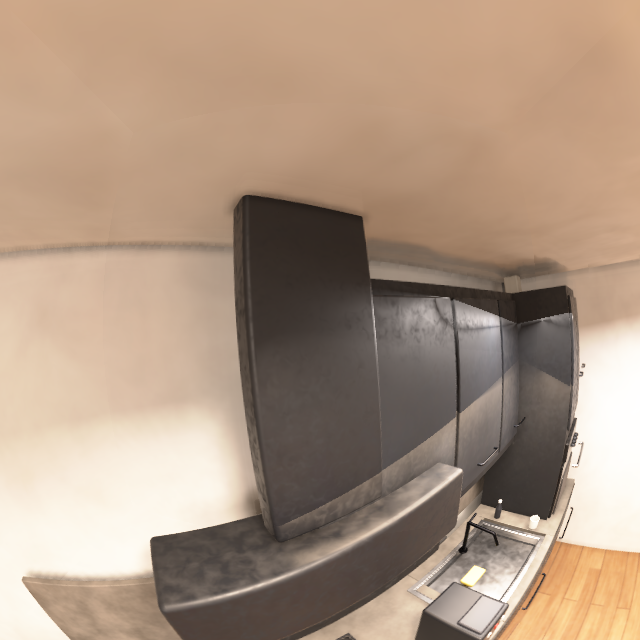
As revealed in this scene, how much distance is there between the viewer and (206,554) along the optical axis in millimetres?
464

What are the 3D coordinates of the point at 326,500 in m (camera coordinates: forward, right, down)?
(0.607, 0.017, 0.464)

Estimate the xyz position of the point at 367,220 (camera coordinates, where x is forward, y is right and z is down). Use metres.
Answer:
(0.785, 0.142, -0.298)

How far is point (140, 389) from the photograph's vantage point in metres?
0.708

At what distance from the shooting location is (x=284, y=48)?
206 mm

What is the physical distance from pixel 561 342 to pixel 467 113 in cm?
155.9

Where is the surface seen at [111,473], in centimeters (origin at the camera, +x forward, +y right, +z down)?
(60.8, -66.5, 48.9)

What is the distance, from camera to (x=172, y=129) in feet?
1.019

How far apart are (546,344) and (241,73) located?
186.3cm

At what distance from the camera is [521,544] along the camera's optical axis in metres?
1.017

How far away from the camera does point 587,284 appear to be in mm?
1514

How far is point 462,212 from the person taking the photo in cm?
71.7

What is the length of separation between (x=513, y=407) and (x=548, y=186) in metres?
1.387

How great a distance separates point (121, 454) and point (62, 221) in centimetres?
69.9

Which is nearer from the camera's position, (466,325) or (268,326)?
(268,326)

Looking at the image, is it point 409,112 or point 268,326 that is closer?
point 409,112

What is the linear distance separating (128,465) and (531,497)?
7.497 feet

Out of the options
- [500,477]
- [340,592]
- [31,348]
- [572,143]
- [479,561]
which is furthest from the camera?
[500,477]

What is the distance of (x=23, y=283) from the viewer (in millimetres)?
499

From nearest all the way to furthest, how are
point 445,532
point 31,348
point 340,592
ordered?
point 340,592 → point 31,348 → point 445,532

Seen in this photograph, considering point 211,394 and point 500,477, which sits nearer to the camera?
point 211,394

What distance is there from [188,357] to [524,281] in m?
2.645

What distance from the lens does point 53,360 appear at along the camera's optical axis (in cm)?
55.3
